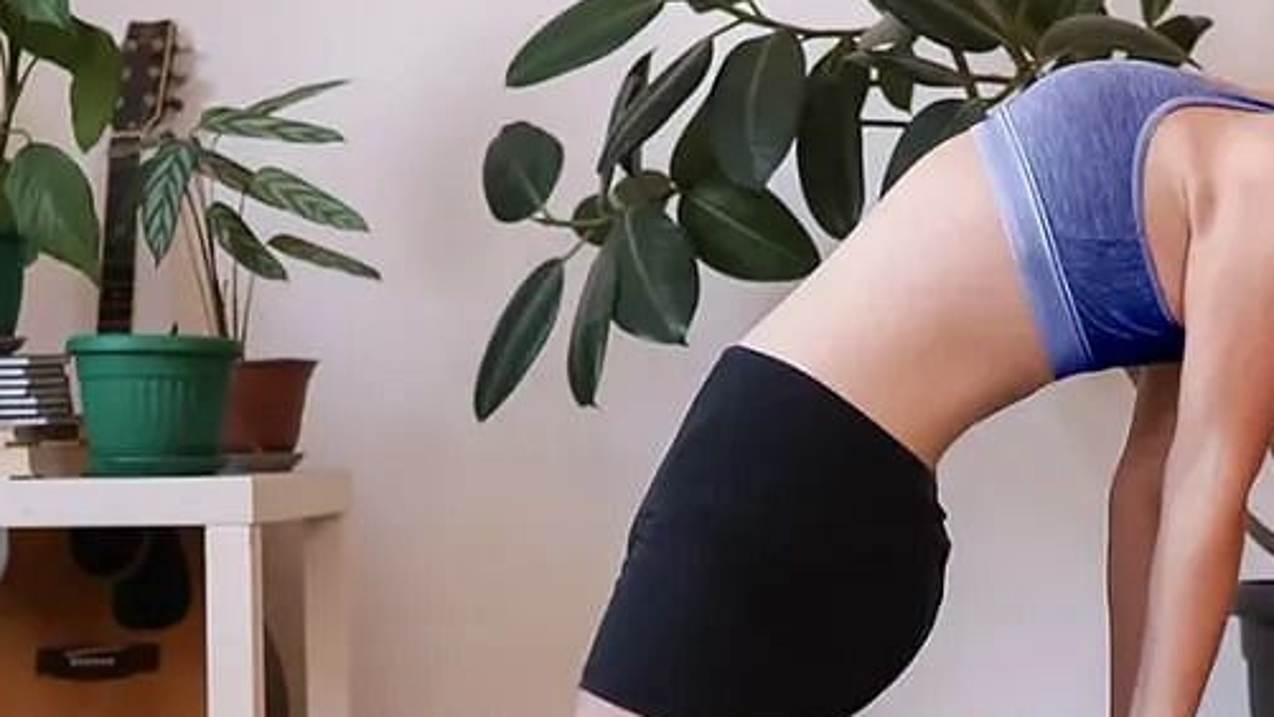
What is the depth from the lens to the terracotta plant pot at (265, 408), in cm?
364.5
